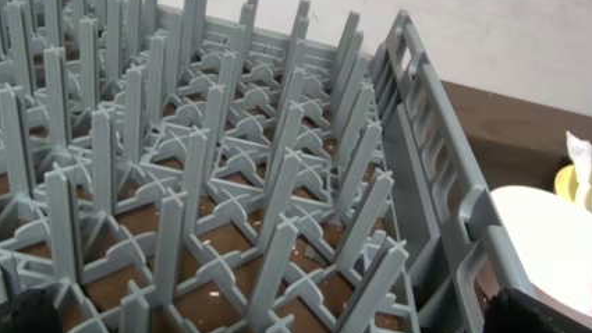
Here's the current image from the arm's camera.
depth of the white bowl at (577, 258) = 354 mm
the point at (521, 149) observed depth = 502 mm
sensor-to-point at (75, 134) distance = 330 mm
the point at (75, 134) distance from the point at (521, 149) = 443 mm
